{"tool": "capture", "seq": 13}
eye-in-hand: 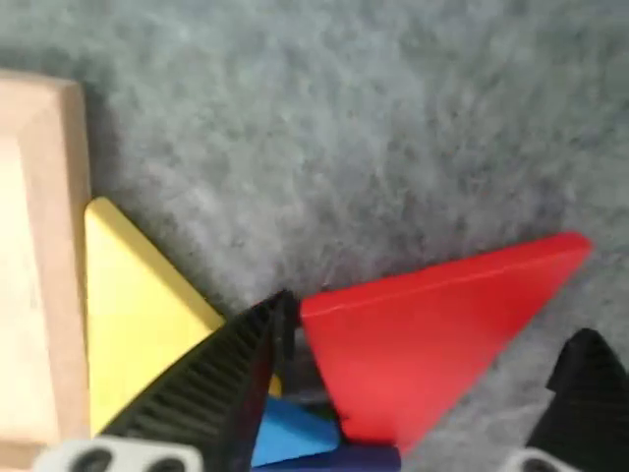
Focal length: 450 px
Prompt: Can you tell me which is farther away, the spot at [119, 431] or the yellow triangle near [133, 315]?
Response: The farther one is the yellow triangle near [133, 315].

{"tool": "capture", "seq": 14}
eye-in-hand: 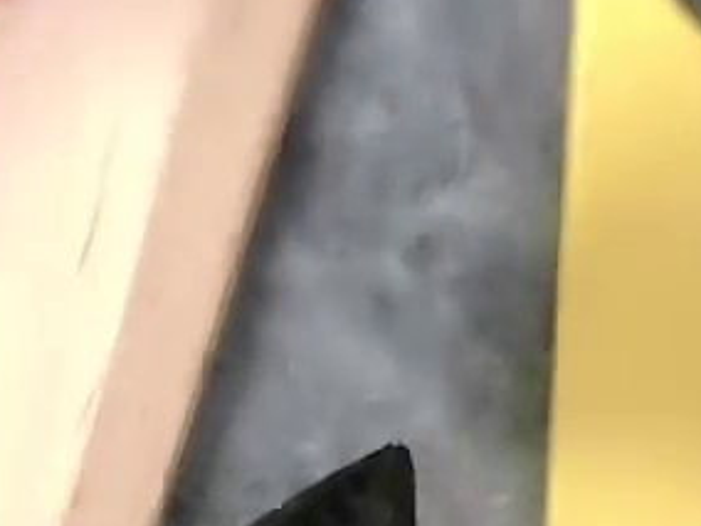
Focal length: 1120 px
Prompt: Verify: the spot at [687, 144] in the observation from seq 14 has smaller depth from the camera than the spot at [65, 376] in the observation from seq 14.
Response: yep

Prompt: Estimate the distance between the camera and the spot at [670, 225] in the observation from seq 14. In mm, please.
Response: It's roughly 117 mm from the lens.

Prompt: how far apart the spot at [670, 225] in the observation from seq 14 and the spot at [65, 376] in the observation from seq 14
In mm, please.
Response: I get 73 mm.

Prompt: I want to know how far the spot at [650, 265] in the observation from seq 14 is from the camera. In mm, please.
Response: 119 mm, roughly.

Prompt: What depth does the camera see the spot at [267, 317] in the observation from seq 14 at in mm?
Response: Looks like 134 mm.

